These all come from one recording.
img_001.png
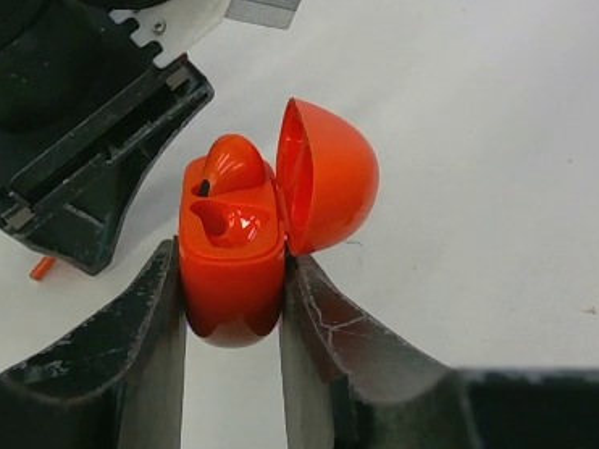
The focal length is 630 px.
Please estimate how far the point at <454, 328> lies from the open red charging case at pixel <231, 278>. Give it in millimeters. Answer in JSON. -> {"estimate_mm": 234}
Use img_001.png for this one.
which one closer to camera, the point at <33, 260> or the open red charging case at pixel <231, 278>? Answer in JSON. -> {"estimate": "open red charging case at pixel <231, 278>"}
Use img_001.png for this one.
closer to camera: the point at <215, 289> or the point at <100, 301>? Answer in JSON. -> {"estimate": "point at <215, 289>"}
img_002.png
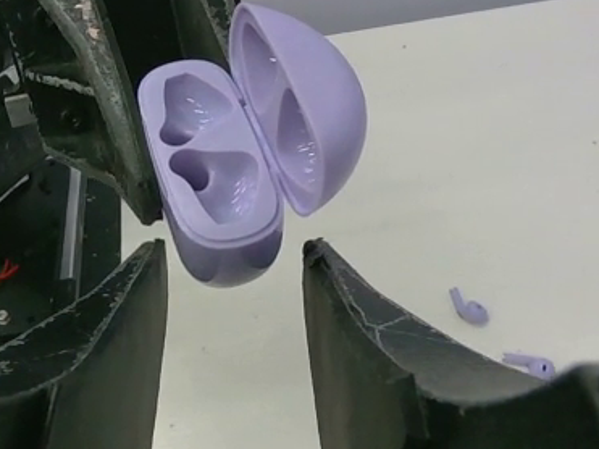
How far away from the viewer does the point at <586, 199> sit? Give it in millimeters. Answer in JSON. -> {"estimate_mm": 531}
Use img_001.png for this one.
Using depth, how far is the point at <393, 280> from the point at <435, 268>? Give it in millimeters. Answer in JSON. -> {"estimate_mm": 25}
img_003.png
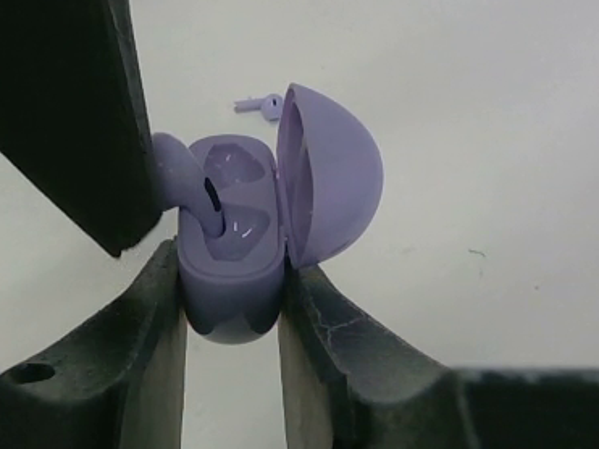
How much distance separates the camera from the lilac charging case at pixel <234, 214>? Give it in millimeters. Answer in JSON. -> {"estimate_mm": 120}
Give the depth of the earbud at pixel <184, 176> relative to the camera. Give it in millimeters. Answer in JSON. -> {"estimate_mm": 117}
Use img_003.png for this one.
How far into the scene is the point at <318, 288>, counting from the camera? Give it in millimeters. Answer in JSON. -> {"estimate_mm": 113}
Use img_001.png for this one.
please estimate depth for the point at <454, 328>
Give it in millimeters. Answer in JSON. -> {"estimate_mm": 325}
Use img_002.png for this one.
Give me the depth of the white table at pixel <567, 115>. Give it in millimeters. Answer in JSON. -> {"estimate_mm": 605}
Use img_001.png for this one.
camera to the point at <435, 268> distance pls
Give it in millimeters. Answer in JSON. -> {"estimate_mm": 345}
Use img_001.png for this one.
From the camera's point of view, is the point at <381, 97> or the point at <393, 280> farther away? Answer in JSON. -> {"estimate": "point at <381, 97>"}
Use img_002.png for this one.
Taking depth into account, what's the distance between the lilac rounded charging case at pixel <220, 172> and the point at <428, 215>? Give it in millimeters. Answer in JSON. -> {"estimate_mm": 422}
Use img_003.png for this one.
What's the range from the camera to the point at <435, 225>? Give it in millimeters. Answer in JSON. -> {"estimate_mm": 360}
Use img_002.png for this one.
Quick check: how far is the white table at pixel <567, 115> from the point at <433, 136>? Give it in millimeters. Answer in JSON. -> {"estimate_mm": 128}
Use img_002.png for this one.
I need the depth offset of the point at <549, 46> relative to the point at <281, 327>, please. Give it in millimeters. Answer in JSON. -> {"estimate_mm": 232}
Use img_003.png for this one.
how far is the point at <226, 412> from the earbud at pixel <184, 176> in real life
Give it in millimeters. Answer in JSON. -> {"estimate_mm": 199}
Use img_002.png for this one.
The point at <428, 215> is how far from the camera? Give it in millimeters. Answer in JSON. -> {"estimate_mm": 524}
